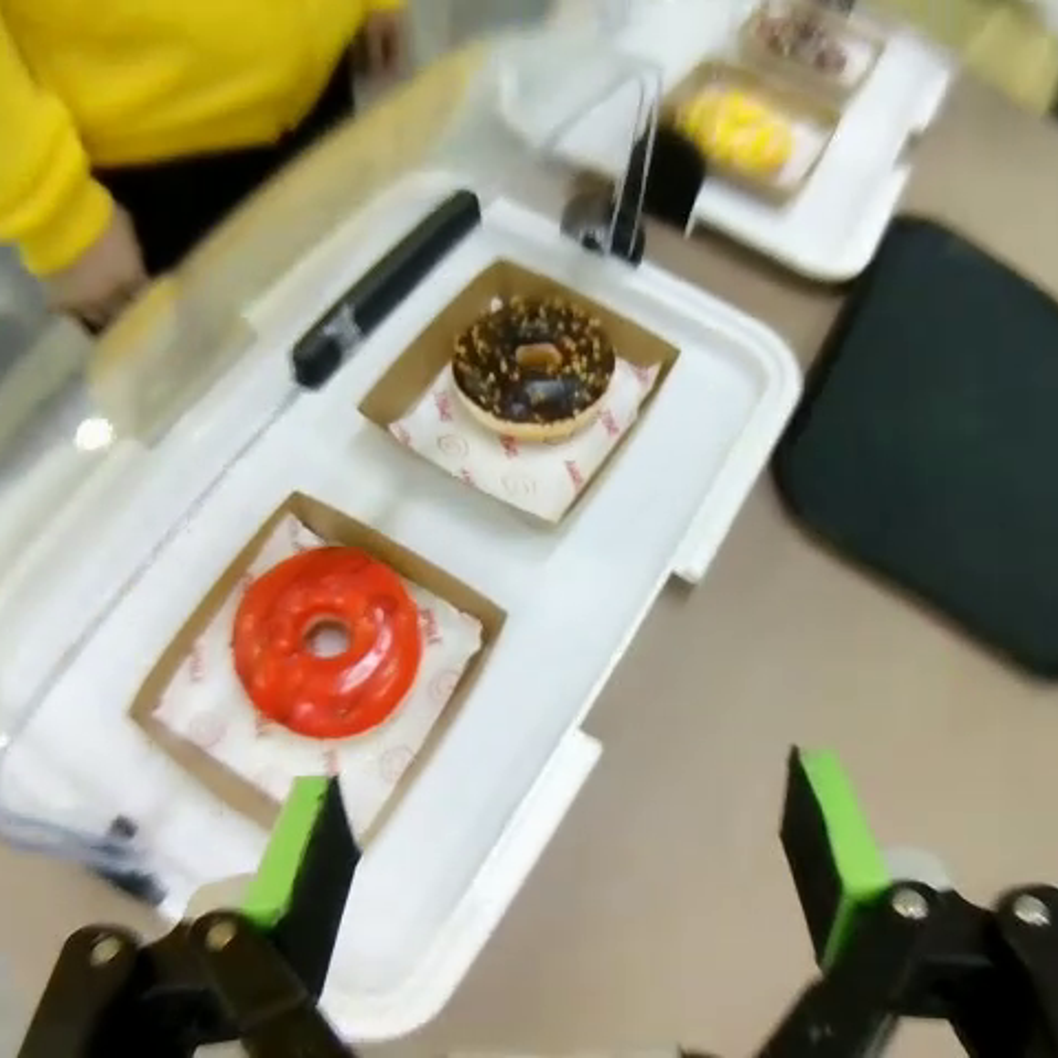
Is the red-glazed donut at (x=340, y=695) more than 14 centimetres in width? -> No
between the red-glazed donut at (x=340, y=695) and the white tray at (x=541, y=571) which is further from camera -> The white tray
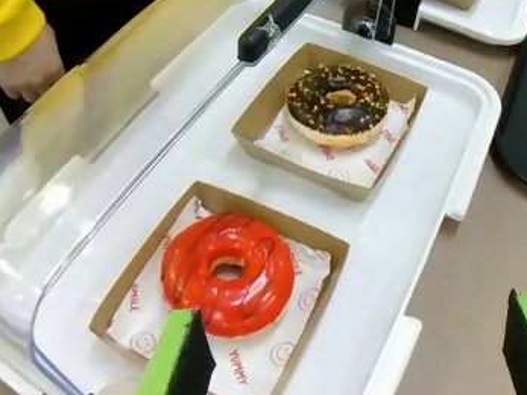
Is the chocolate donut at (x=336, y=102) more than 4.1 centimetres in width? -> Yes
between the red-glazed donut at (x=239, y=307) and the chocolate donut at (x=336, y=102) which is further from camera -> The chocolate donut
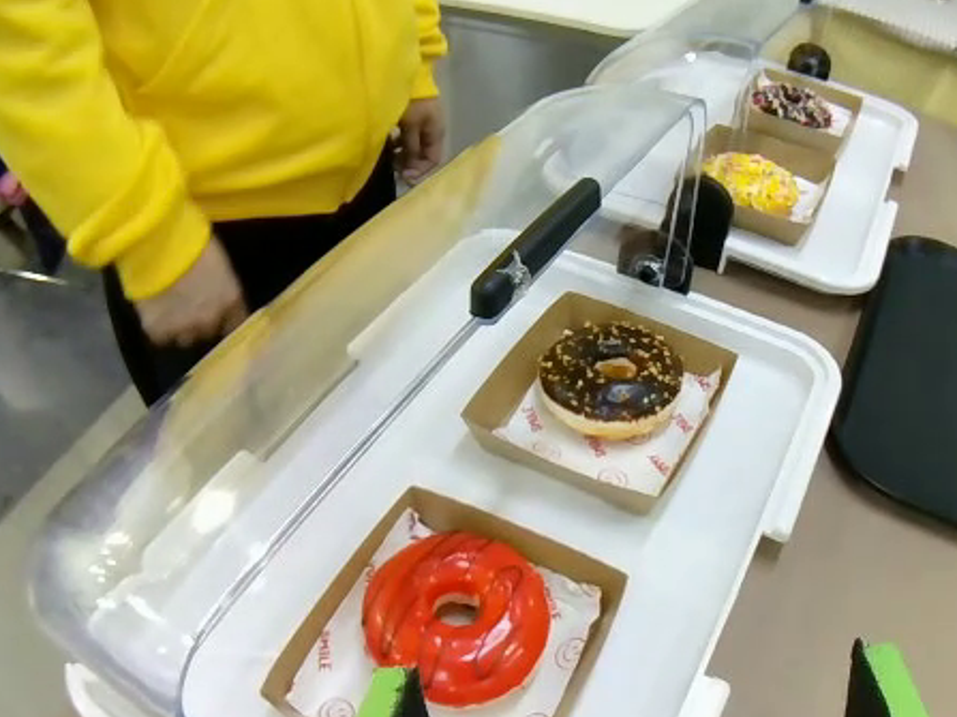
between the small cardboard tray at (x=508, y=384) and the red-glazed donut at (x=472, y=664) which is further from camera -> The small cardboard tray
